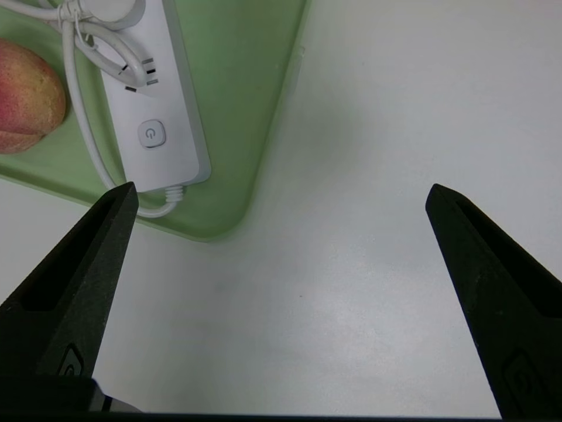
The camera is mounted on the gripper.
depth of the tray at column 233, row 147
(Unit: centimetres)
25.4 cm
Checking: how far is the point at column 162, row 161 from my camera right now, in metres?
0.227 m
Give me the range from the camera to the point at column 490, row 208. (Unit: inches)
9.8 in
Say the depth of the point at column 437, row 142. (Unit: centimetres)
24.7 cm
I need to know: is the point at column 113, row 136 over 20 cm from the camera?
yes
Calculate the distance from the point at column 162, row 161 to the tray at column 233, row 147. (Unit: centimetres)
5.0 cm
